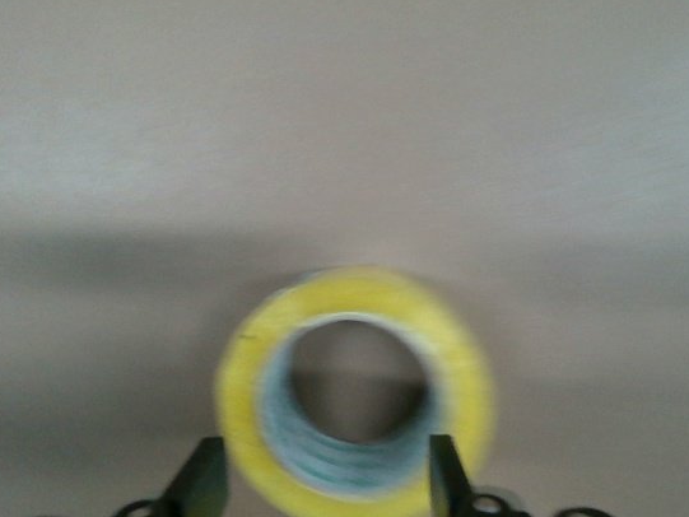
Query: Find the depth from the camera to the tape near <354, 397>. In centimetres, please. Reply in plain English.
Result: The range from the camera to the tape near <354, 397> is 23.4 cm.
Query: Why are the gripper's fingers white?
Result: The gripper's fingers are actually black, not white.
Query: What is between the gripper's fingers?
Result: A roll of yellow tape.
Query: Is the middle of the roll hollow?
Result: Yes, there is an open hole through its middle.
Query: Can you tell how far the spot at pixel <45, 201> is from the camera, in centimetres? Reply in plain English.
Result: In camera coordinates, the spot at pixel <45, 201> has a depth of 23.3 cm.
